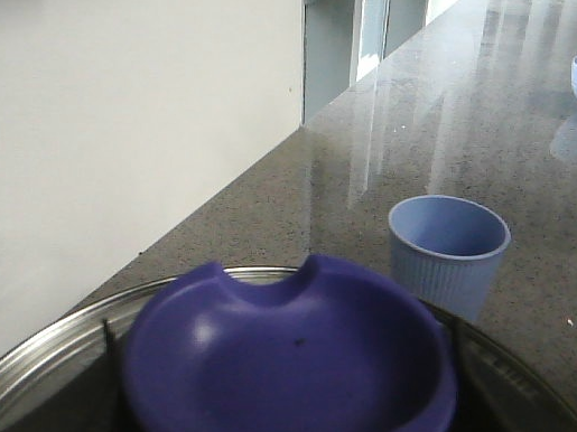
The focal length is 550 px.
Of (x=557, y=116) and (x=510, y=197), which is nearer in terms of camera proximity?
(x=510, y=197)

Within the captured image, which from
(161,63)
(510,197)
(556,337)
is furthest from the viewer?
(510,197)

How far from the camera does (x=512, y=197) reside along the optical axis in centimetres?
63.3

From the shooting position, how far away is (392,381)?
94 millimetres

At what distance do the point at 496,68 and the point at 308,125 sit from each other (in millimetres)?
467

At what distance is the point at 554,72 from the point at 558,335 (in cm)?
74.8

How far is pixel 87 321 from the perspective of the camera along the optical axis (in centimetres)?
18.1

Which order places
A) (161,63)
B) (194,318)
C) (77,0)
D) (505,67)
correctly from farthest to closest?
(505,67)
(161,63)
(77,0)
(194,318)

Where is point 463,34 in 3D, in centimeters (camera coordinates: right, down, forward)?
(40.7, -42.4, 128.6)

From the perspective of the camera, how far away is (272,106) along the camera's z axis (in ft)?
2.349

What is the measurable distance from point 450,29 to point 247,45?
0.877 m

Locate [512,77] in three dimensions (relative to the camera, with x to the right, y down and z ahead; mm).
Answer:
(408, -252, 1005)

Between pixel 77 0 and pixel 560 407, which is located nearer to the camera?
pixel 560 407

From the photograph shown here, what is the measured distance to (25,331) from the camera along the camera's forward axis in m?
0.423

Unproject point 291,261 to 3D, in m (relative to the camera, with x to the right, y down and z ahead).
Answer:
(0.003, 0.043, 0.520)

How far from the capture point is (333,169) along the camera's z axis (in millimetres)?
684

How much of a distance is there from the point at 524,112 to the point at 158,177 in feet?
1.990

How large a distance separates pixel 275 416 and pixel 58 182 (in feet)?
1.217

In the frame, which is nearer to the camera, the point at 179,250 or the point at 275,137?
the point at 179,250

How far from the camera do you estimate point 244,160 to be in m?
0.681

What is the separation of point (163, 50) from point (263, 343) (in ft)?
1.423

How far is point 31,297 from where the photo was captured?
1.375 feet

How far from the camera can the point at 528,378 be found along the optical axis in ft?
0.553
